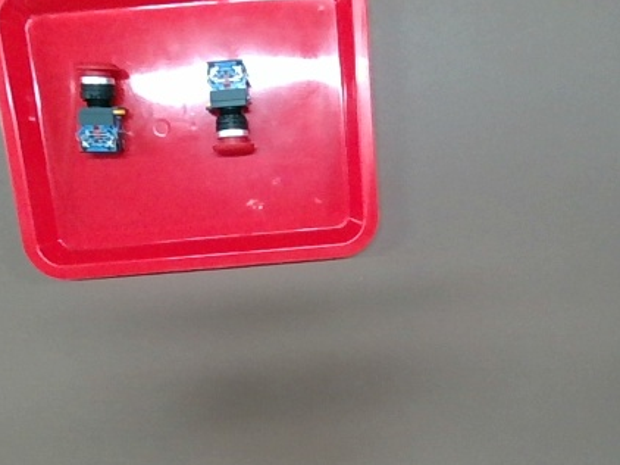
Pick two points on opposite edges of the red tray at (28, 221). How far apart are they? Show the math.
Physical size ≈ 33.0 cm
Edge pixels: (3, 131), (372, 102)
Apparent size = √((372 - 3)² + (131 - 102)²) = 370 px
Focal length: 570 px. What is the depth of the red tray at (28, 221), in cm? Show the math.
Distance = focal length × physical size / apparent size = 570 × 33.0 / 370 = 50.8 cm
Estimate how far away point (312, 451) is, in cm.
60.7
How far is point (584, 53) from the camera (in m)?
0.527
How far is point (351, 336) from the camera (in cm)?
58.1
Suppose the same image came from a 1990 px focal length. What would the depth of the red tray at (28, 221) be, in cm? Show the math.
Distance = focal length × physical size / apparent size = 1990 × 33.0 / 370 = 177.5 cm
